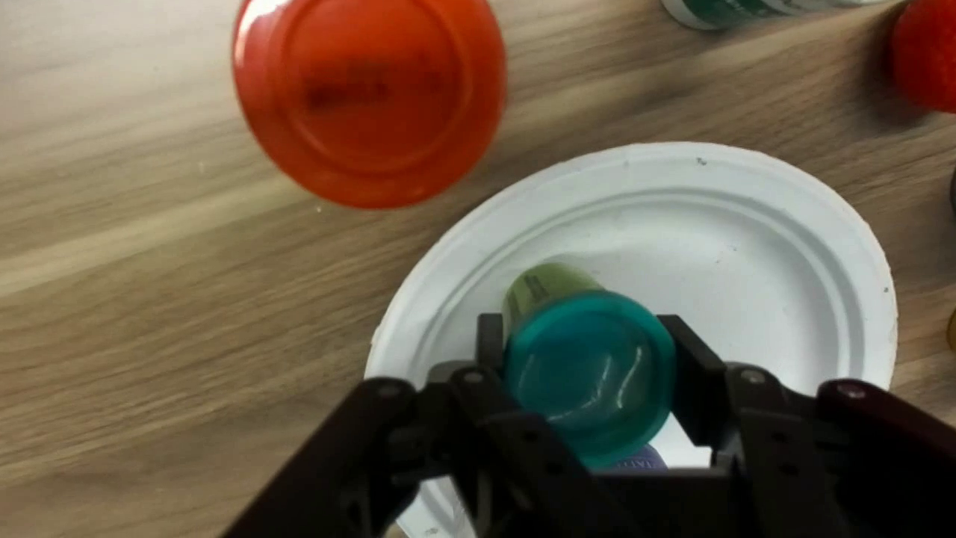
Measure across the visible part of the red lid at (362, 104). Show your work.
Physical size ≈ 4.3 cm
Edge pixels: (240, 104), (503, 104)
Apparent size = 503 - 240 = 263 px
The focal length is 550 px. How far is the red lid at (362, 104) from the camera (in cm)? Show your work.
Distance from the camera = focal length · physical size / apparent size = 550 · 4.3 / 263 = 9.0 cm
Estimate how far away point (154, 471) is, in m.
0.231
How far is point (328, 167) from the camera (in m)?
0.091
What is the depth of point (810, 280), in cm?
21.2
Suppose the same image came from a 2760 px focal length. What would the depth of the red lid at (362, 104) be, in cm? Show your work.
Distance from the camera = focal length · physical size / apparent size = 2760 · 4.3 / 263 = 45.1 cm
